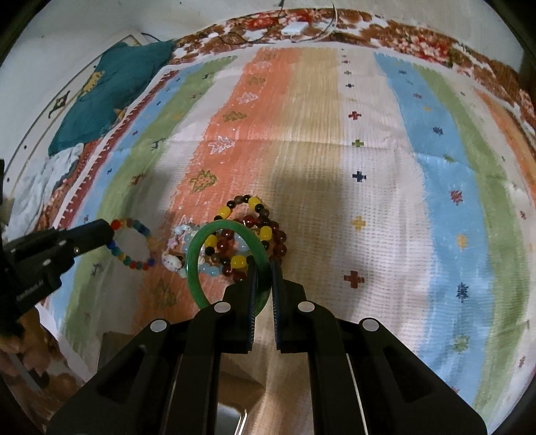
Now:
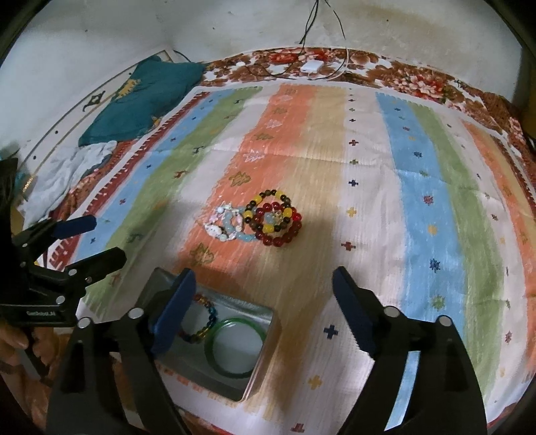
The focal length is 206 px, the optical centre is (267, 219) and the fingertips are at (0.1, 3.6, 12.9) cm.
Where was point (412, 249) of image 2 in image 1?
[439, 278]
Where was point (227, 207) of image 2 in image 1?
[187, 226]
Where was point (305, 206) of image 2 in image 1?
[291, 218]
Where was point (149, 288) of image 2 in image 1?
[106, 359]
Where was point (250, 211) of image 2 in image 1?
[213, 236]
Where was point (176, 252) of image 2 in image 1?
[136, 290]
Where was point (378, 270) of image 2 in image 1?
[393, 313]
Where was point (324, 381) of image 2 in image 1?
out of view
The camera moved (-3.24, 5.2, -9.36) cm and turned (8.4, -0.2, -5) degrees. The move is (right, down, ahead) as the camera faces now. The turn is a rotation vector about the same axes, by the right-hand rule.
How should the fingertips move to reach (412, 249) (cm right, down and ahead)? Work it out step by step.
In image 1: (439, 278)
Lens distortion: too large to triangulate
Estimated depth ~ 23.0 cm
Right of the camera ~ 20.0 cm
Down from the camera ~ 4.2 cm
Offset = (right, down, depth) - fingertips = (20.0, 4.2, 23.0) - (0.1, 3.6, 12.9) = (19.9, 0.6, 10.1) cm
Between the fingers? no
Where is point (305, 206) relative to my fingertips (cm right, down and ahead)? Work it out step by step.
In image 1: (291, 218)
Lens distortion: small
With the camera's turn undone = (291, 218) rotated by (-8.4, 0.2, 5) degrees = (291, 251)
Shift in y = 251 - 206 = 45 px
Pixels from centre = 251 - 219 = 32 px
Depth = (focal length * move down - pixels from centre * move ahead) / shift = (206 * 5.2 - 32 * (-9.36)) / 45 = (1071.2 - (-299.52)) / 45 = 1370.72 / 45 = 30.5 cm
Right of the camera = (x - centre x) * depth / focal length = (305 - 267) * 30.5 / 206 = 5.6 cm
Down from the camera = (y - centre y) * depth / focal length = (206 - 219) * 30.5 / 206 = -1.9 cm
Offset = (right, down, depth) - fingertips = (5.6, -1.9, 30.5) - (0.1, 3.6, 12.9) = (5.5, -5.5, 17.6) cm
Between the fingers? no
